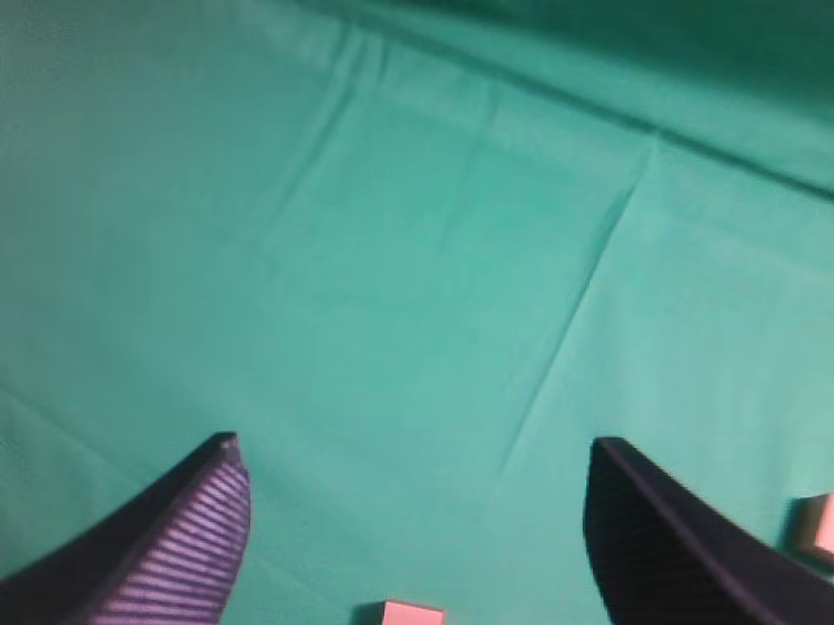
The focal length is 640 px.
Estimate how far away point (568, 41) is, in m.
0.52
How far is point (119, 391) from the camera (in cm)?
45.0
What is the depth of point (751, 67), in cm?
46.7
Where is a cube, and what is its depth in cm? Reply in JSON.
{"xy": [812, 543], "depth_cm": 35.1}
